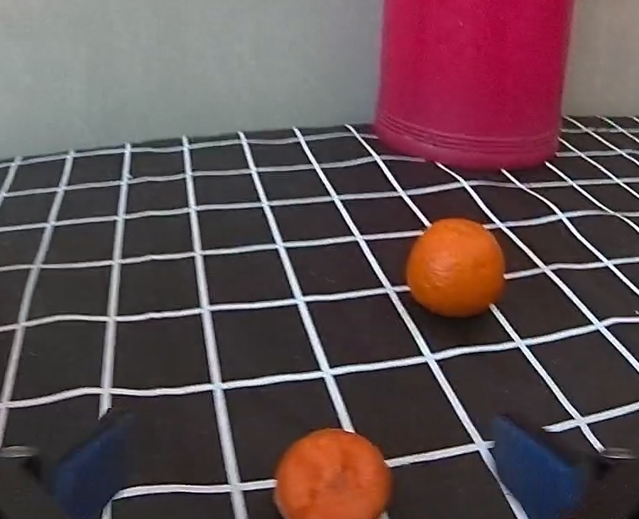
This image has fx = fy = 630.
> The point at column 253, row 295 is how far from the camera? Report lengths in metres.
0.261 m.
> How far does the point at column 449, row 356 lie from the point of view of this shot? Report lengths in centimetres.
22.9 cm.
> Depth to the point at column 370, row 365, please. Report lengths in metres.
0.224 m.
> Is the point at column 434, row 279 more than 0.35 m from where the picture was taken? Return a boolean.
False
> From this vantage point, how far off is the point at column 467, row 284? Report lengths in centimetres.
23.7 cm.
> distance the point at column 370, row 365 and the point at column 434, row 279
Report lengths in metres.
0.042 m.
